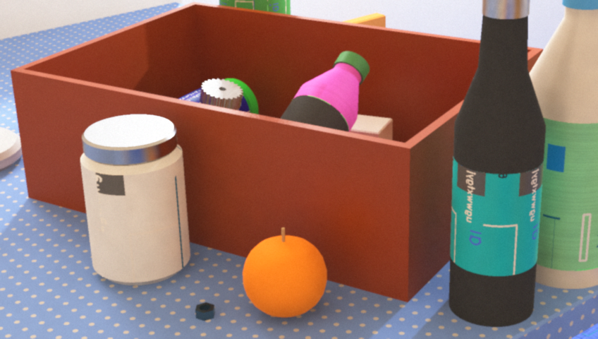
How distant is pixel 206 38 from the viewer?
1104 mm

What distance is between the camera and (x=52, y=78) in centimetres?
87.9

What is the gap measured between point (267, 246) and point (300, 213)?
0.061m

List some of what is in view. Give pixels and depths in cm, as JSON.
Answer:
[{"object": "nut", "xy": [204, 311], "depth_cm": 74.6}, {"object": "jar", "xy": [135, 199], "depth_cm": 76.3}]

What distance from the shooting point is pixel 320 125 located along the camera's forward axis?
86.8 centimetres

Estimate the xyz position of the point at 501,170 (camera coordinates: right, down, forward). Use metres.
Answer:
(0.131, 0.001, 0.683)

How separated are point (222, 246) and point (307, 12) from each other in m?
2.451

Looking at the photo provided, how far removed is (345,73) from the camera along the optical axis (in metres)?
0.909

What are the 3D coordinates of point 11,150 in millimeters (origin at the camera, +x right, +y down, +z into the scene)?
(-276, -18, 1015)

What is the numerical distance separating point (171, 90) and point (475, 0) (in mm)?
2265

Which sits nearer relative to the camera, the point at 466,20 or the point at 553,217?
the point at 553,217

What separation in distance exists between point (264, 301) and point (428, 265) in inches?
5.29

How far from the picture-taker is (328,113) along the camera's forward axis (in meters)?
0.875

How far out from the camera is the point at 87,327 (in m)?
0.744

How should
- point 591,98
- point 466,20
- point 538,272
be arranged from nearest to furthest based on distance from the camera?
point 591,98 → point 538,272 → point 466,20

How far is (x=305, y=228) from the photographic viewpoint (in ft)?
2.592

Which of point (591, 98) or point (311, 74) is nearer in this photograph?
point (591, 98)

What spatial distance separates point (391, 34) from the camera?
98.4 centimetres
